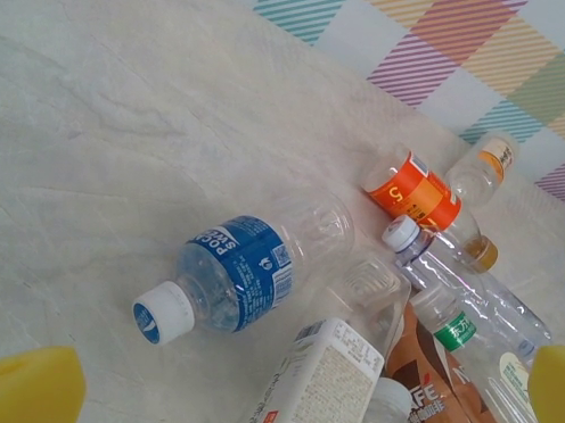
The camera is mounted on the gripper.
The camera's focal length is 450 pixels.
**Which one is more distant from the lens: the surface at (433, 166) or the blue-labelled bottle near (243, 274)?**
surface at (433, 166)

**Camera distance of the surface at (415, 364) in centimetres?**
31.7

**Which is nearer to the camera, would you say: the surface at (223, 391) or the surface at (378, 272)?**
surface at (223, 391)

**How far does the camera sit from the surface at (457, 271) in centimetres?**
38.9

**Give the depth of the surface at (346, 255) relative to the camera. I need it in centimetres.**
39.4

**the camera and the surface at (81, 270) more than 50 cm apart? Reply YES or NO.**
NO

